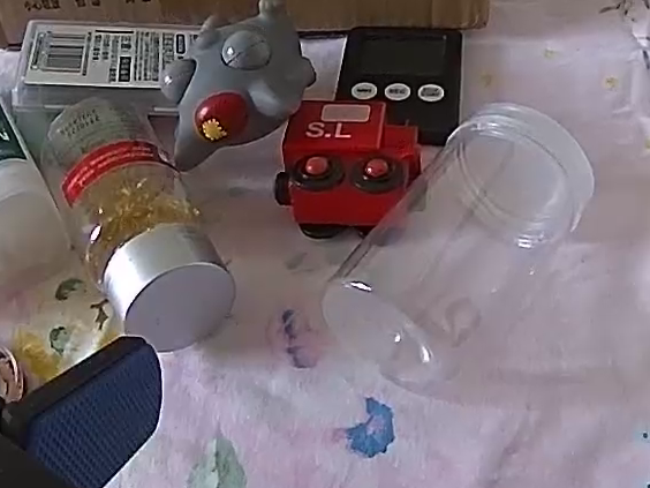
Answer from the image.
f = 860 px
In a top-to-bottom list of what's in the photo, would the red toy truck near column 350, row 165 be placed ahead of the grey toy near column 241, row 76?
A: yes B: no
B
Should I tell a person facing the camera to turn to their left from the grey toy near column 241, row 76 to find the red toy truck near column 350, row 165?
A: yes B: no
A
Which is horizontally closer to the image's right edge, the red toy truck near column 350, row 165 or the grey toy near column 241, row 76?
A: the red toy truck B: the grey toy
A
